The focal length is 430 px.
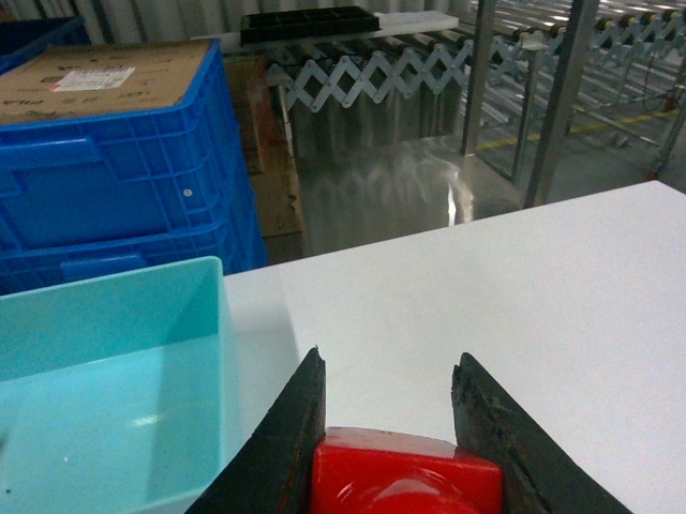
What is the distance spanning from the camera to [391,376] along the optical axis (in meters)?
0.437

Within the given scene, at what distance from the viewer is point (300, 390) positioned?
0.081 meters

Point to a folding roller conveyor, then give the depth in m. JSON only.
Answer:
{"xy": [376, 71], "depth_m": 1.445}

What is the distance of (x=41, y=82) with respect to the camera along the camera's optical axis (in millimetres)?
626

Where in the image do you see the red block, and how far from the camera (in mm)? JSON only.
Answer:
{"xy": [405, 474], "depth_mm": 70}

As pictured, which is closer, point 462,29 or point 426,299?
point 426,299

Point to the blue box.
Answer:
(106,311)

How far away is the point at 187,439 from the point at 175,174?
1.013ft

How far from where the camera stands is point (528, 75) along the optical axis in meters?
1.555

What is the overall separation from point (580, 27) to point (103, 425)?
106.8 cm

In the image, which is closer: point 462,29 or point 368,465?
point 368,465

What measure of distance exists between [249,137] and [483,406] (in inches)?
37.89

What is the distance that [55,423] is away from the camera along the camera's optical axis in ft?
1.339

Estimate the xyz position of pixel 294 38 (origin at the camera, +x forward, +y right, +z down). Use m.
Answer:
(1.451, -0.192, -0.782)

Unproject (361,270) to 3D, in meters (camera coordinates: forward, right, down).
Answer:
(0.570, 0.015, 0.004)

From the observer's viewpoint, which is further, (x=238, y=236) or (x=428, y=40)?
(x=428, y=40)

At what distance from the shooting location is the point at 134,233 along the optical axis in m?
0.564

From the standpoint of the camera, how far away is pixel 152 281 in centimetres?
42.4

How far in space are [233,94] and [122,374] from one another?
0.653m

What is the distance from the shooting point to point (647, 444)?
36.3cm
